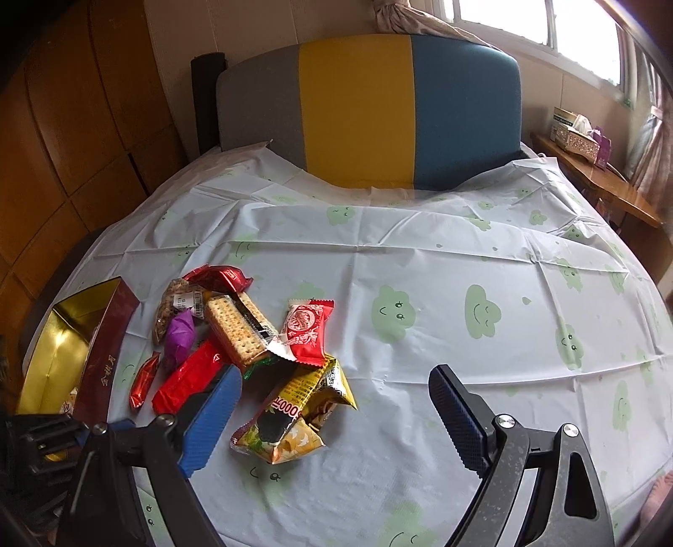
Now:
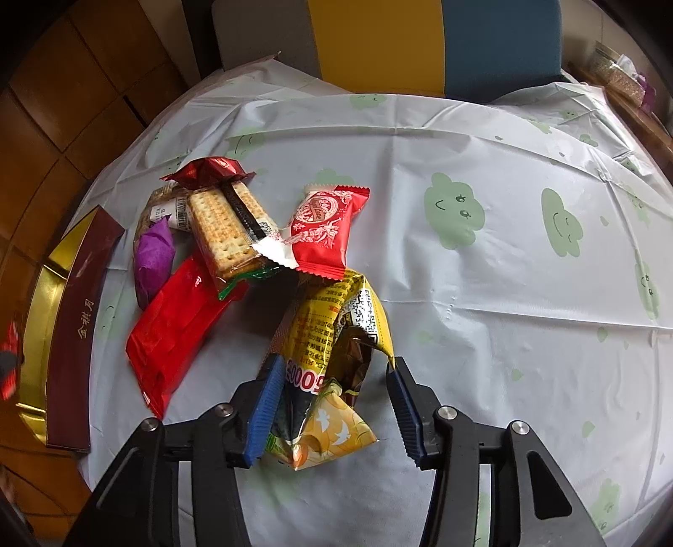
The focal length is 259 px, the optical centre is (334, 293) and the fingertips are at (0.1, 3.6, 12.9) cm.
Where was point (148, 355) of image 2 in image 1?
[174, 406]
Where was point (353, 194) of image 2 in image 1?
[323, 307]
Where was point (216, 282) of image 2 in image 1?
[239, 366]
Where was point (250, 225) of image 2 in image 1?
[257, 328]
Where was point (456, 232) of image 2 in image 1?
[391, 331]
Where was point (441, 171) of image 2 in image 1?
[387, 284]
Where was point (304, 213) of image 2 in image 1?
[293, 324]
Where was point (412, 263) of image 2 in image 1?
[359, 354]
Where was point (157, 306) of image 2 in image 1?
[182, 372]
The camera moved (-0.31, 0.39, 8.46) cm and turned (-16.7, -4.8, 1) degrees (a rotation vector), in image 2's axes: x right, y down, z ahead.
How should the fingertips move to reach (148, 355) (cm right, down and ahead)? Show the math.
In image 1: (174, 406)
Lens distortion: significant, but it mostly cancels in the depth
Without the rotation = (174, 406) rotated by (16.7, 4.8, -1) degrees = (214, 323)
Shift in x = 214 - 148 = 66 px
Pixels from centre = 214 - 334 = -120 px
Depth = (focal length * move right - pixels from centre * move ahead) / shift = (259 * (-0.31) - (-120) * 8.46) / 66 = (-80.29 - (-1015.2)) / 66 = 934.91 / 66 = 14.2 cm
Right of the camera ≈ -12.9 cm
Down from the camera ≈ 4.3 cm
From the fingertips = (right, down, depth) - fingertips = (-12.9, 4.3, 14.2) - (0.1, 3.6, 12.9) = (-13.0, 0.7, 1.3) cm
Would the fingertips close on that exact spot? no
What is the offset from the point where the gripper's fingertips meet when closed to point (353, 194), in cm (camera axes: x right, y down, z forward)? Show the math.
In image 1: (323, 307)
Lens distortion: too large to triangulate
Depth ≈ 15.9 cm
Right of the camera ≈ 1.2 cm
Down from the camera ≈ -6.4 cm
From the fingertips = (right, down, depth) - fingertips = (1.2, -6.4, 15.9) - (0.1, 3.6, 12.9) = (1.1, -10.0, 3.0) cm
Would the fingertips close on that exact spot? no
